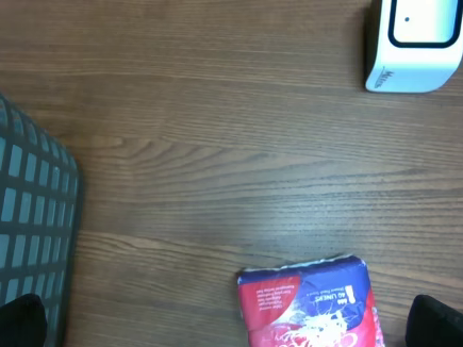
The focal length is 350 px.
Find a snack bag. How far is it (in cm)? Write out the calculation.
Location: (308, 302)
Edges: (248, 336), (378, 317)
Size in pixels = √((378 - 248)² + (336 - 317)²) = 131 px
Actual size ≈ 13.0 cm
Distance = focal length · actual size / size in pixels = 350 · 13.0 / 131 = 34.7 cm
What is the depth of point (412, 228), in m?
0.402
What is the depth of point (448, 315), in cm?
7.7
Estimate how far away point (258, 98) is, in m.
0.443
